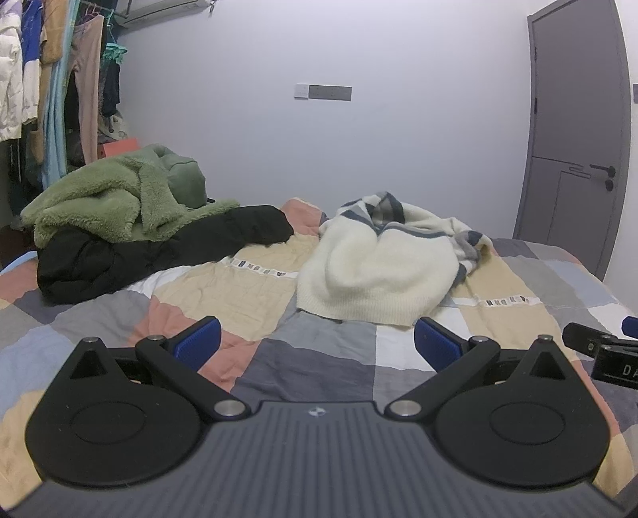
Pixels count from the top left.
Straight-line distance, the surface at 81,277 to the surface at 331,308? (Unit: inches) About 20.2 in
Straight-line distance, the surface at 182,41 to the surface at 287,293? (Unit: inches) About 87.3 in
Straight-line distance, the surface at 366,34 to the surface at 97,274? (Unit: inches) About 70.7 in
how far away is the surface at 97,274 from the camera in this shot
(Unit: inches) About 19.5 in
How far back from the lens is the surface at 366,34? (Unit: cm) About 141.4 cm
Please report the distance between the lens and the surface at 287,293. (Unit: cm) About 56.8 cm
